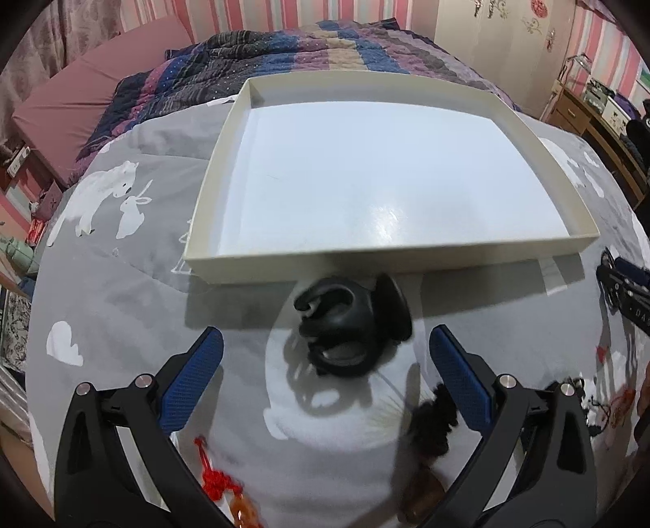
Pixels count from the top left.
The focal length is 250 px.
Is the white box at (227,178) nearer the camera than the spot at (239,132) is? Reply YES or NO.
YES
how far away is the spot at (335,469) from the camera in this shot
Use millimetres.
95
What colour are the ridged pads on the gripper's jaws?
Dark blue
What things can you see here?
I can see a bed, a shallow open box, a black curved object, a patchwork-style quilt, red corded ornaments, a pale cabinet and a wooden desk.
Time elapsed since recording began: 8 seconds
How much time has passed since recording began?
8 seconds
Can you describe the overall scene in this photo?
A bedroom is seen from above a bed with a grey patterned sheet, with dark gripper jaws along the bottom edge. A large, shallow, off-white open box and a black curved object lie on the bed. A folded multicoloured quilt, a pink headboard or cushion, and striped walls are in the background.
